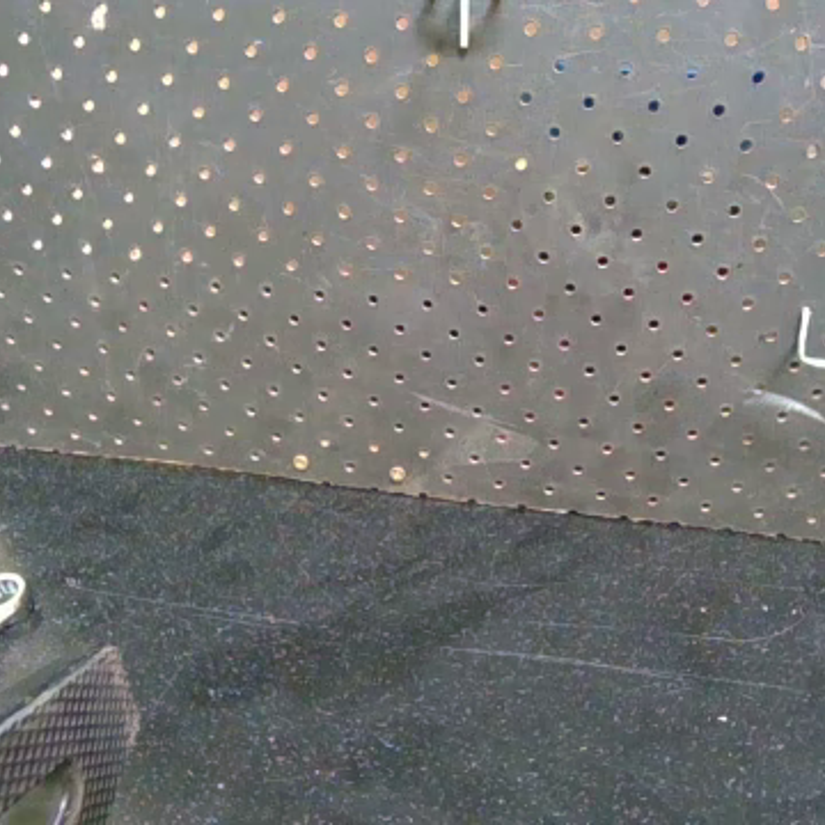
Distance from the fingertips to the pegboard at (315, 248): 11.0 inches.
